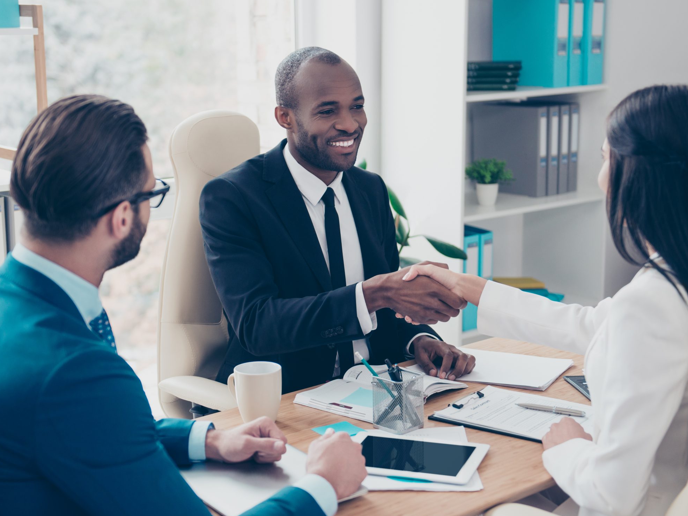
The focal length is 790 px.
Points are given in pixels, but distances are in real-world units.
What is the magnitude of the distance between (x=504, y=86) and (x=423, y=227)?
626 mm

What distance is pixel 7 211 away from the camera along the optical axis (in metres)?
2.31

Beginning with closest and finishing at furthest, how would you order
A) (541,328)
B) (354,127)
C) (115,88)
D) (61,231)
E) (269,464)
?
(61,231), (269,464), (541,328), (354,127), (115,88)

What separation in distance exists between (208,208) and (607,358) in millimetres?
1048

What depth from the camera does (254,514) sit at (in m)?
1.06

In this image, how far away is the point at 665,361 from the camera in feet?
3.65

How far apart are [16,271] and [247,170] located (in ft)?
3.22

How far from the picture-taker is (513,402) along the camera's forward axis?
1.53 m

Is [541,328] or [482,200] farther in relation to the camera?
[482,200]

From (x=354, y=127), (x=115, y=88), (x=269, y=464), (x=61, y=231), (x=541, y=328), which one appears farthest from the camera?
(x=115, y=88)

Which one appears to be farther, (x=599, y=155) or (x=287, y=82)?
(x=599, y=155)

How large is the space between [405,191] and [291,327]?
5.15ft

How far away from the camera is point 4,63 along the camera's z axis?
2815 millimetres

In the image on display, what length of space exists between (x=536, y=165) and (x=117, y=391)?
2.60 metres

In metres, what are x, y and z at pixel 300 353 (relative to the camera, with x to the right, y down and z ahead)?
(-0.10, 0.22, 1.86)

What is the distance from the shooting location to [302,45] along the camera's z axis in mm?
3296

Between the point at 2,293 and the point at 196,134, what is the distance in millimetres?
1036

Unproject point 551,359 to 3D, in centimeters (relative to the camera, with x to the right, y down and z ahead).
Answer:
(46, 22, 178)

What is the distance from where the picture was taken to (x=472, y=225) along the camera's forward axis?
3.40 metres

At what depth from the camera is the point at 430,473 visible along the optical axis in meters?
1.24

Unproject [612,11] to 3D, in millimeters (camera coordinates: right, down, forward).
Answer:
(1082, -992, 3222)

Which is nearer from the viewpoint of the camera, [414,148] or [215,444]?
[215,444]

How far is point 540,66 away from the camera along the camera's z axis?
3.15 metres
